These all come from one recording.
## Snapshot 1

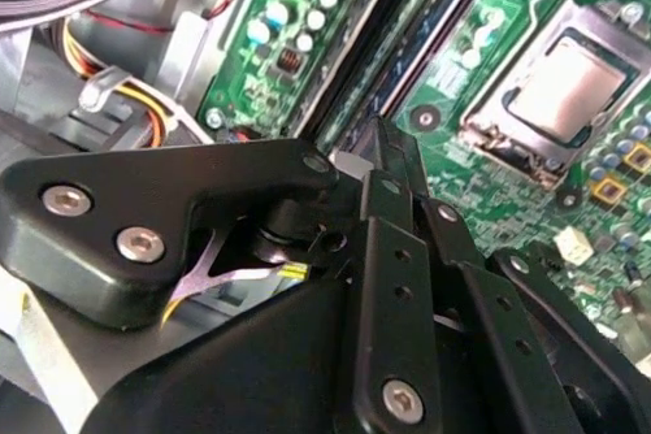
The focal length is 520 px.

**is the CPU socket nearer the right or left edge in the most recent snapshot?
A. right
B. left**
A

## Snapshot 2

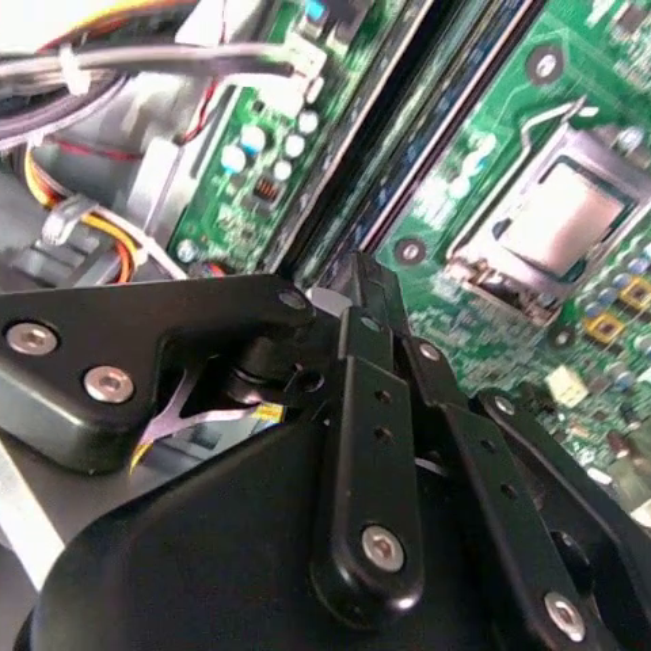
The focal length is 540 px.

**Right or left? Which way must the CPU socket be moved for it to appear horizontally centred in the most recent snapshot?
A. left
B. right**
A

